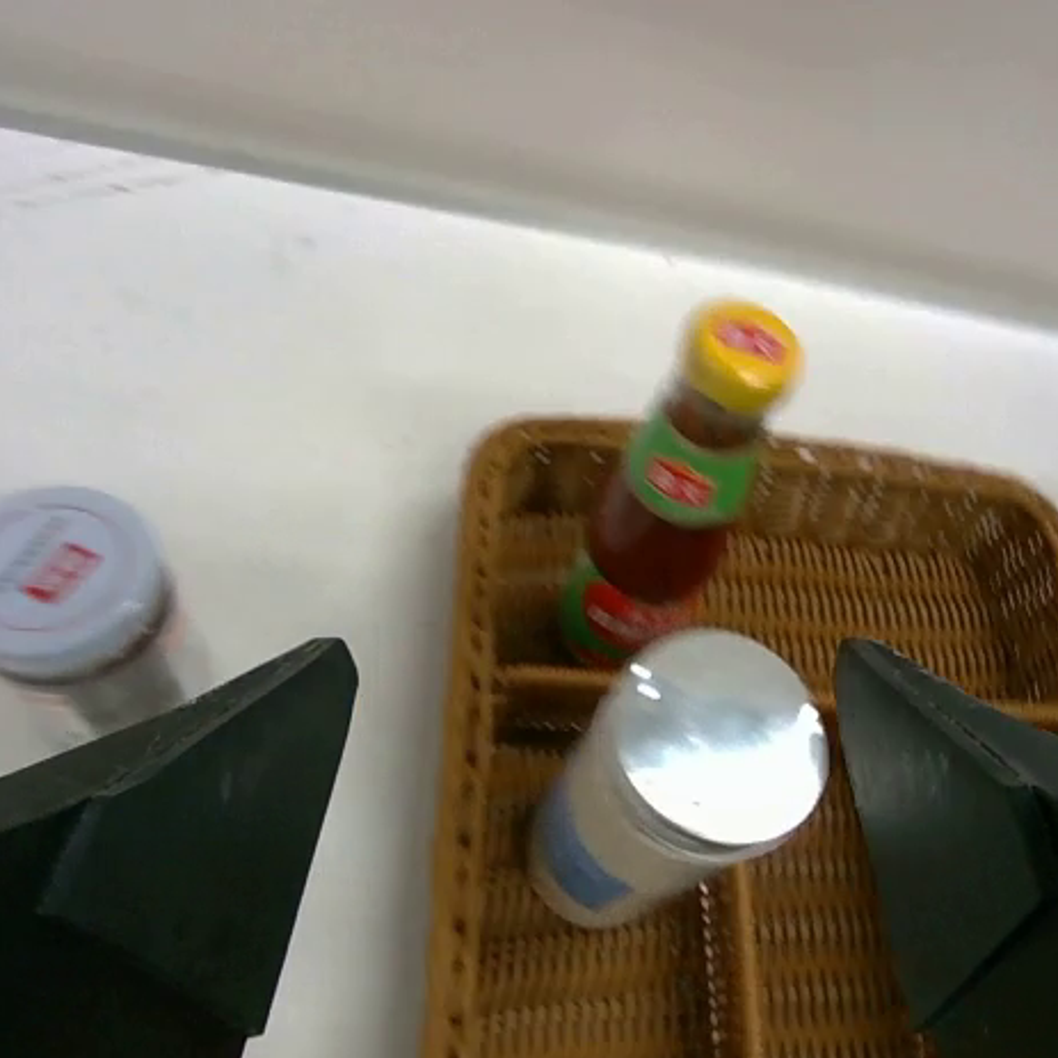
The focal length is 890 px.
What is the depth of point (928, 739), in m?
0.104
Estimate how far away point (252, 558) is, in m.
0.388
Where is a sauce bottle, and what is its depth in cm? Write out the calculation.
Pixel: (668, 508)
Edges: (623, 462), (739, 515)
Size in pixels = √((739 − 623)² + (515 − 462)²) = 128 px
True size ≈ 4.2 cm
Distance = focal length × true size ÷ size in pixels = 890 × 4.2 ÷ 128 = 29.2 cm
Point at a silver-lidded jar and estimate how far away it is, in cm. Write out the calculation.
Pixel: (698, 766)
Edges: (617, 681), (712, 871)
Size in pixels = √((712 − 617)² + (871 − 681)²) = 212 px
True size ≈ 5.4 cm
Distance = focal length × true size ÷ size in pixels = 890 × 5.4 ÷ 212 = 22.7 cm
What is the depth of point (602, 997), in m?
0.327
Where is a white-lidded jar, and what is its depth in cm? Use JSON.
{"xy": [53, 583], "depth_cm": 26.8}
